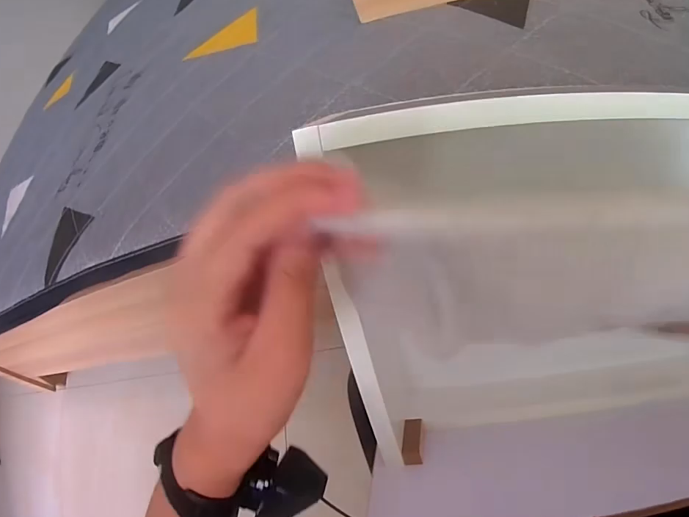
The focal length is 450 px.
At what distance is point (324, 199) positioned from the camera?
152 millimetres

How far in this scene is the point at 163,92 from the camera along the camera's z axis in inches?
23.94

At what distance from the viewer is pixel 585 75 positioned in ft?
1.054

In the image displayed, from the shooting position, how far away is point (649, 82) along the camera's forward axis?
0.967ft

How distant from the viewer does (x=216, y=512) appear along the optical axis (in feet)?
0.724

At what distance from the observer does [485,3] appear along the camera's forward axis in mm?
433

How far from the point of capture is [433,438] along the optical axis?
357 millimetres
